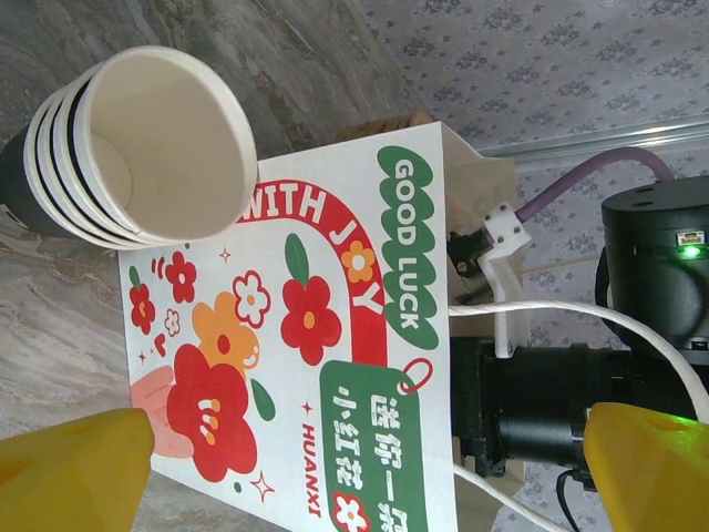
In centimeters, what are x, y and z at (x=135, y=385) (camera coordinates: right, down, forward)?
(-17.4, 9.2, 33.5)

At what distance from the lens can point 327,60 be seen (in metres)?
0.541

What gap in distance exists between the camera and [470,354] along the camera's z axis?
0.644ft

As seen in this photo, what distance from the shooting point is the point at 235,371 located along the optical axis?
0.874 ft

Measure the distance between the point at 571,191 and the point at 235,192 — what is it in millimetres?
746

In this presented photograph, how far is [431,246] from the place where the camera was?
7.23 inches

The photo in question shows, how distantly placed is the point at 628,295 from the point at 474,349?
66 mm

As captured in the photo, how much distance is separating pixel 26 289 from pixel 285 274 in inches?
7.27

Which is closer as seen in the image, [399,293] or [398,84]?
[399,293]

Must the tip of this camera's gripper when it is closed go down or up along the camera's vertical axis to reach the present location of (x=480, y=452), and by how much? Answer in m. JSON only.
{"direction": "down", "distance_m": 0.048}

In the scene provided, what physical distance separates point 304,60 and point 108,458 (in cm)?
50.8

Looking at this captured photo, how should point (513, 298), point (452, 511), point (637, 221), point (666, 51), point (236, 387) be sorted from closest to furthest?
point (637, 221) → point (452, 511) → point (513, 298) → point (236, 387) → point (666, 51)

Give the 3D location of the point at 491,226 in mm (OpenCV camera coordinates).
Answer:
(67, -20, 221)

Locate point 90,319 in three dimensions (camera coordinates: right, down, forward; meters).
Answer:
(-0.196, 0.039, 0.314)

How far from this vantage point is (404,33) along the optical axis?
653 mm

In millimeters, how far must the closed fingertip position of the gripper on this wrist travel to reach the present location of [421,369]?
102

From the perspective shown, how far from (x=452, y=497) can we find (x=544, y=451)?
4.8cm

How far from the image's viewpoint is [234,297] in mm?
260

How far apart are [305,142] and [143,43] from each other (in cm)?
19.6

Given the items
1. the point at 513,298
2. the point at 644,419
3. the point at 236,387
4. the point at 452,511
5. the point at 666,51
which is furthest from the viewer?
the point at 666,51

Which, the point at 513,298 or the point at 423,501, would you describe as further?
the point at 513,298

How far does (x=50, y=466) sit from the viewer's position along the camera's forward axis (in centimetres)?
6.6

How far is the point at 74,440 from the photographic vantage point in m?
0.074

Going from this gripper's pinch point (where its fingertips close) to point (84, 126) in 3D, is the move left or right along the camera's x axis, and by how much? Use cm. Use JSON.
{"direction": "left", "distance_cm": 10.9}

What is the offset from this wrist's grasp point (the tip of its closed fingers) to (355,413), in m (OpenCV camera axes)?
(-0.004, 0.038, 0.122)

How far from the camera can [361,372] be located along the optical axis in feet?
0.691

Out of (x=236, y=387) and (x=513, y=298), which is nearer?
(x=513, y=298)
